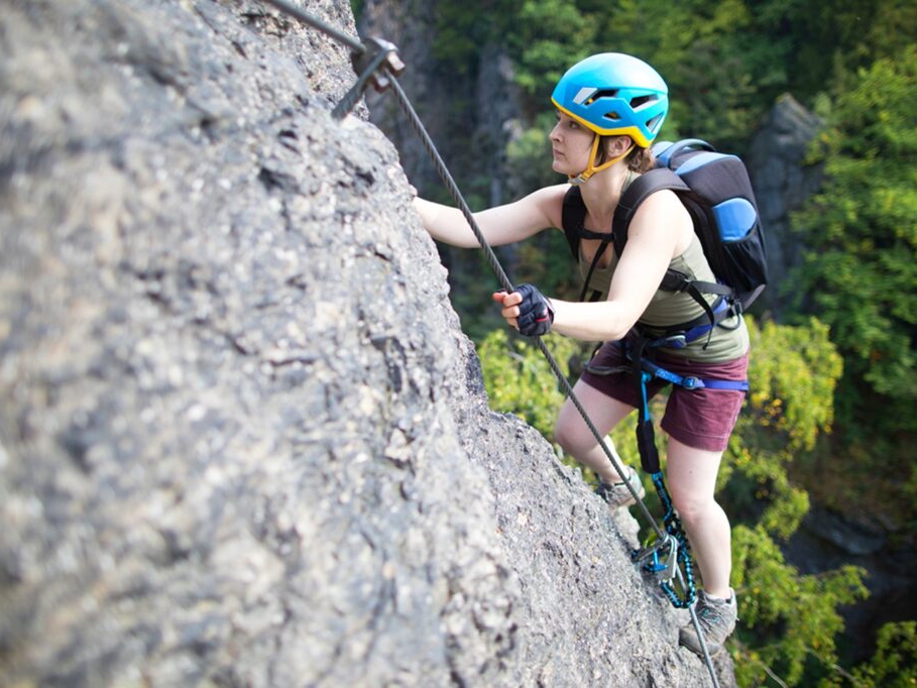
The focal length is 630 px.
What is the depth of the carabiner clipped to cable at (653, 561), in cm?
319.1
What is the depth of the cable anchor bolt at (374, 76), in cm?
169.7
